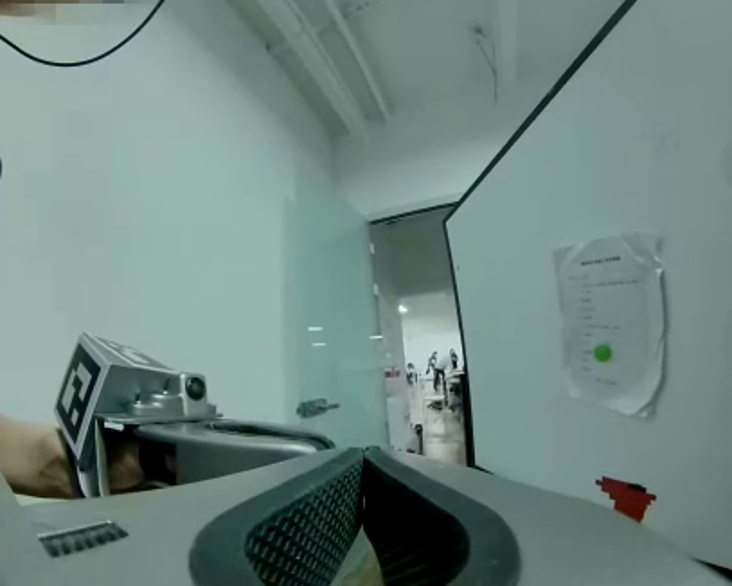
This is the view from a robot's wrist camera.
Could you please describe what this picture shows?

A hand-held gripper with dark textured fingers is in a white-walled room, with an open glass door leading to a bright area beyond and a sheet of paper on the right-hand wall.

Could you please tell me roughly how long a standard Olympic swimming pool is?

50 metres.

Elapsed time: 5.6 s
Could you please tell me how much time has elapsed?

The elapsed time is 5.6 seconds.

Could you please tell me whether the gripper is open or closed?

It looks closed.

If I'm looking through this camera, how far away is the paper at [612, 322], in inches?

13.8 inches.

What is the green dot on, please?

The sheet of paper.

